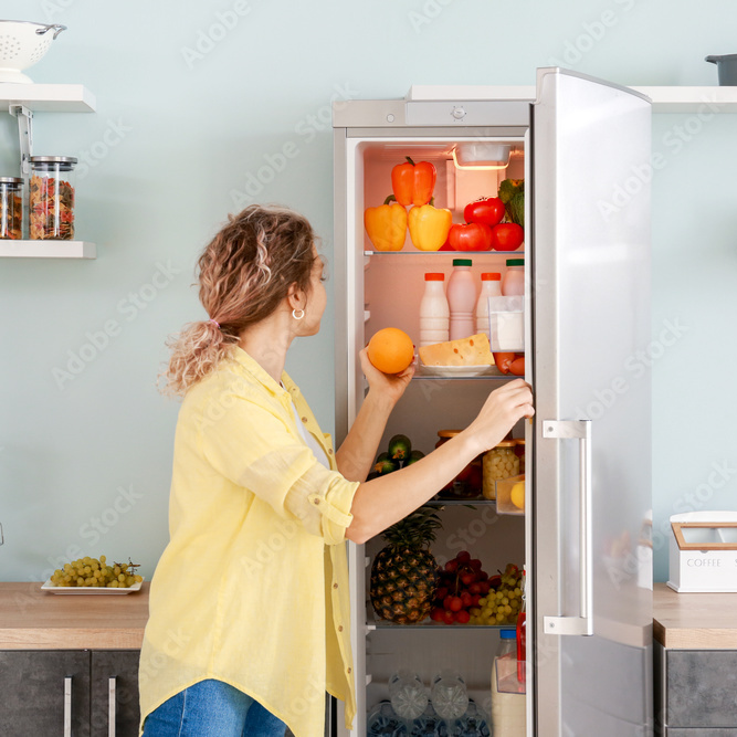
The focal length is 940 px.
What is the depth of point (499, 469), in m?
2.170
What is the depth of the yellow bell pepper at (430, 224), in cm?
213.3
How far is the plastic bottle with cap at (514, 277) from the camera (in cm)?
211.9
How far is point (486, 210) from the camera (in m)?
2.158
